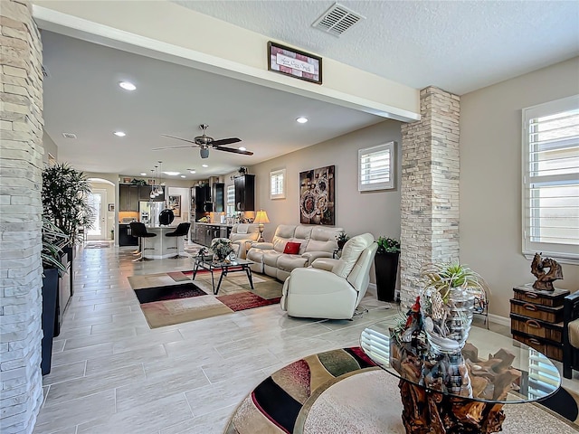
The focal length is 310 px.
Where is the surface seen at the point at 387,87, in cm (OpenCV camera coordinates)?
(121, -160, 379)

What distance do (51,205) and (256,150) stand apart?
14.1ft

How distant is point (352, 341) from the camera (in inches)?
127

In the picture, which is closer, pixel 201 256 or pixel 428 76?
pixel 428 76

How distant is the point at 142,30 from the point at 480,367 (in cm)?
316

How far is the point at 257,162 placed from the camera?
9117mm

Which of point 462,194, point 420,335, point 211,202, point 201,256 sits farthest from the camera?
point 211,202

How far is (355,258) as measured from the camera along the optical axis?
3748 millimetres

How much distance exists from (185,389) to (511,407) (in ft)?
7.55

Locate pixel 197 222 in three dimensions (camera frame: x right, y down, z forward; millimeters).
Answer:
(-3813, 244, 12766)

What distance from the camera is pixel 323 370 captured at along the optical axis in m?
2.60

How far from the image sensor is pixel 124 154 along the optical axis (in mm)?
7918

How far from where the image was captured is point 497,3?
238cm

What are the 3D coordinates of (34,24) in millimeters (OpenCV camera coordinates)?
(-1678, -1267, 2025)

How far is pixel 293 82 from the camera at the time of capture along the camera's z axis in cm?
303

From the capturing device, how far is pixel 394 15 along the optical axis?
253 cm

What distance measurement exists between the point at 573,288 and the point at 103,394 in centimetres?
446

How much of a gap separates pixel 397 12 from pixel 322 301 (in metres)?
2.99

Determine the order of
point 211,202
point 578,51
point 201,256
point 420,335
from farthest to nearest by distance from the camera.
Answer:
point 211,202, point 201,256, point 578,51, point 420,335

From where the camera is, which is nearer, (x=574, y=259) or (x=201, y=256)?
(x=574, y=259)

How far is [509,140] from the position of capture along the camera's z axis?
367cm

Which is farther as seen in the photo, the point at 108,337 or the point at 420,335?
the point at 108,337

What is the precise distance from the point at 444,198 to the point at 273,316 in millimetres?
2724
